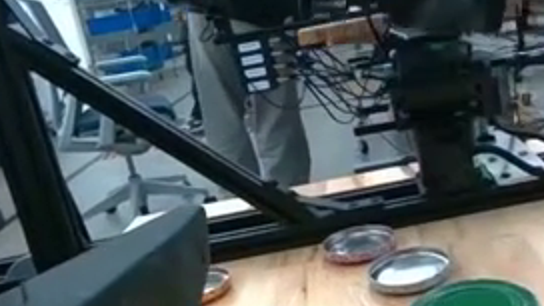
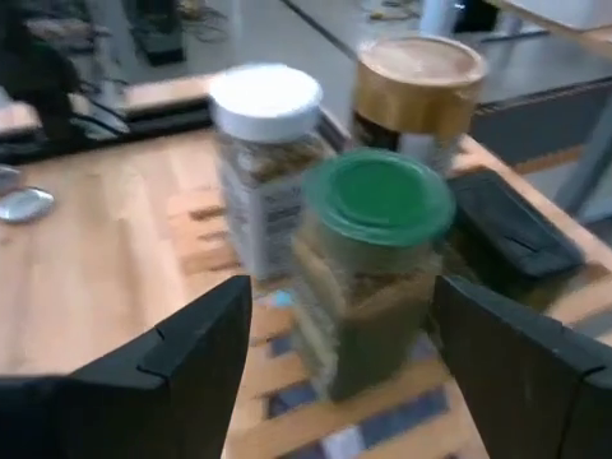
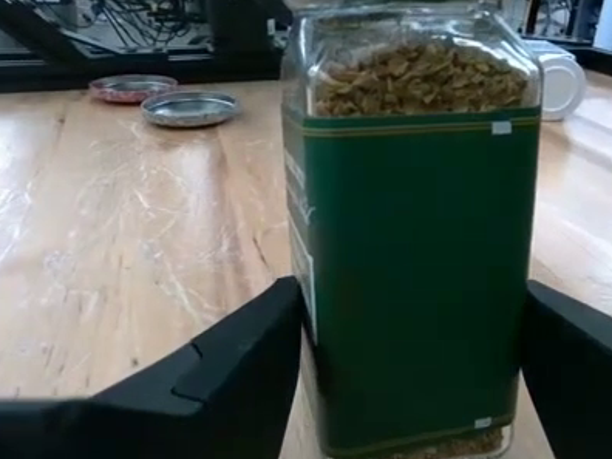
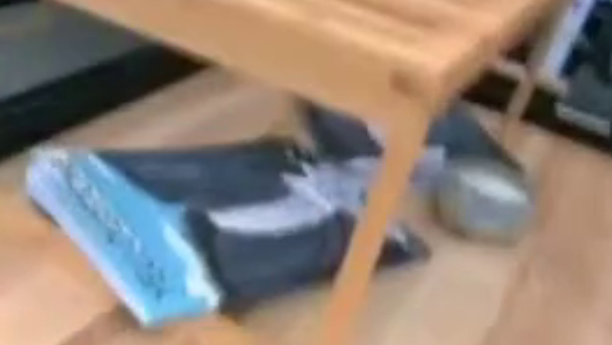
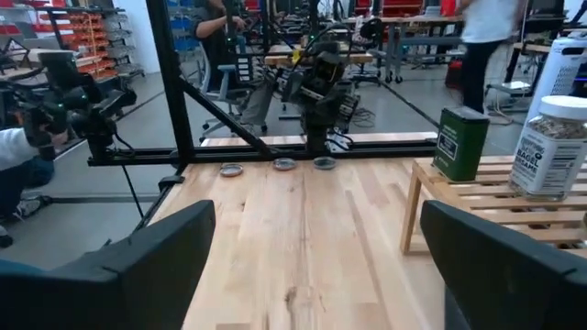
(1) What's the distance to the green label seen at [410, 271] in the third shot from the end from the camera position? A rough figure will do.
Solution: 9 centimeters
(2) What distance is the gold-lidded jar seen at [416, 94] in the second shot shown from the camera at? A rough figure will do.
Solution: 18 centimeters
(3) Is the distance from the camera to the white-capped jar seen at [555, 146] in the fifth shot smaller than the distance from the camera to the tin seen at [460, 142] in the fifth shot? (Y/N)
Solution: Y
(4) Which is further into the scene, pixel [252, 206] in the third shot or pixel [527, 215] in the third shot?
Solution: pixel [252, 206] in the third shot
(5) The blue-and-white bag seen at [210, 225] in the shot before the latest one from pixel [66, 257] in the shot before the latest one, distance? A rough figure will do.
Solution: 9 centimeters
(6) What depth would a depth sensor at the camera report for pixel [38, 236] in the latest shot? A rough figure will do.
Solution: 173 centimeters
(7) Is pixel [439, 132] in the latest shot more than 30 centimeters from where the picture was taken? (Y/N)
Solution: Y
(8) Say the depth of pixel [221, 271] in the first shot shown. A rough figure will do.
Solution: 56 centimeters
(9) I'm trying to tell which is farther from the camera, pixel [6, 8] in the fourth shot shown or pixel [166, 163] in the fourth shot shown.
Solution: pixel [6, 8] in the fourth shot shown
